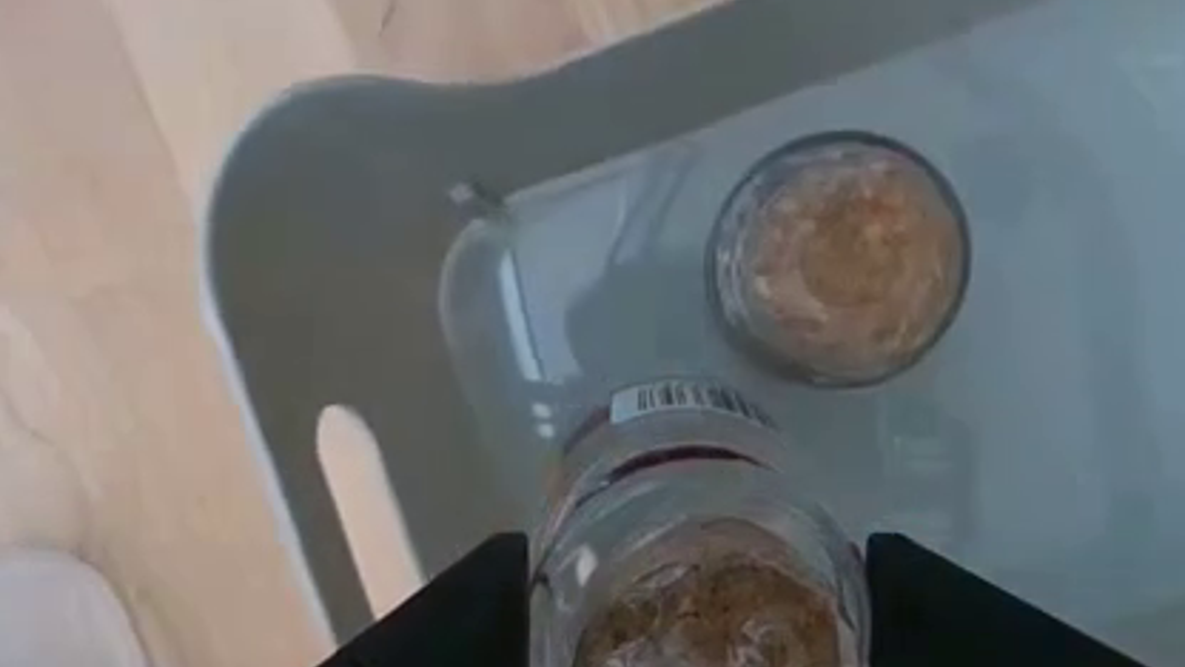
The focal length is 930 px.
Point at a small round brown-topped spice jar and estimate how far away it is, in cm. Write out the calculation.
Location: (841, 235)
Endpoints: (710, 257), (967, 257)
Span in the image = 967 - 710 = 257 px
True span ≈ 3.8 cm
Distance from the camera = focal length · true span / span in the image = 930 · 3.8 / 257 = 13.8 cm
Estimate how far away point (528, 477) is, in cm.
19.8
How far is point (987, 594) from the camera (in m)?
0.086
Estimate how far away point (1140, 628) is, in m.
0.188
